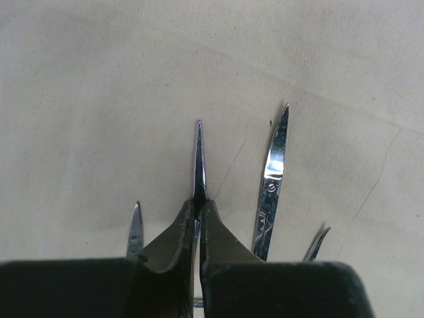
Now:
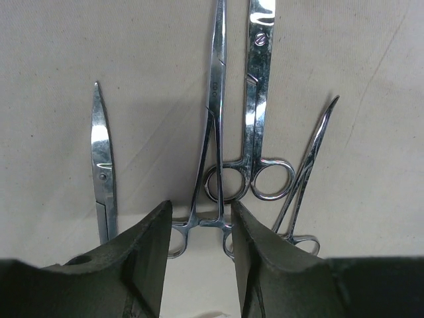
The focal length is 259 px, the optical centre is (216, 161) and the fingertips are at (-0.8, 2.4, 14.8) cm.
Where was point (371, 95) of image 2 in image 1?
[356, 225]
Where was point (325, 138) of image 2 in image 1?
[319, 254]
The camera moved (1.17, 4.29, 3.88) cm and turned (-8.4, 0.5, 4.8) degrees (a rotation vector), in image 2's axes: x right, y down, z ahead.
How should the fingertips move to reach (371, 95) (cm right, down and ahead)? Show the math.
Same point in image 1: (356, 225)
Lens distortion: small
Corrected for the turn = (356, 225) rotated by (8.4, -0.5, -4.8) degrees = (353, 174)
Parallax in y = 174 - 95 = 79 px
Pixels from centre = 174 - 161 = 13 px
Depth = (focal length × move down - pixels from centre × move ahead) / parallax = (259 × 4.29 - 13 × 3.88) / 79 = (1111.11 - 50.44) / 79 = 1060.67 / 79 = 13.4 cm
Right of the camera ≈ 8.2 cm
Down from the camera ≈ -3.4 cm
Offset = (right, down, depth) - fingertips = (8.2, -3.4, 13.4) - (-0.8, 2.4, 14.8) = (9.0, -5.8, -1.4) cm
Would closing now pinch that exact spot? no
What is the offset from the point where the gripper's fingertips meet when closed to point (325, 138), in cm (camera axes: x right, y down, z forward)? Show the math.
Same point in image 1: (319, 254)
Lens distortion: small
Corrected for the turn = (319, 254) rotated by (8.4, -0.5, -4.8) degrees = (318, 204)
Parallax in y = 204 - 138 = 66 px
Pixels from centre = 204 - 161 = 43 px
Depth = (focal length × move down - pixels from centre × move ahead) / parallax = (259 × 4.29 - 43 × 3.88) / 66 = (1111.11 - 166.84) / 66 = 944.27 / 66 = 14.3 cm
Right of the camera = (x - centre x) × depth / focal length = (325 - 216) × 14.3 / 259 = 6.0 cm
Down from the camera = (y - centre y) × depth / focal length = (138 - 161) × 14.3 / 259 = -1.3 cm
Offset = (right, down, depth) - fingertips = (6.0, -1.3, 14.3) - (-0.8, 2.4, 14.8) = (6.8, -3.7, -0.5) cm
Would closing now pinch that exact spot? no
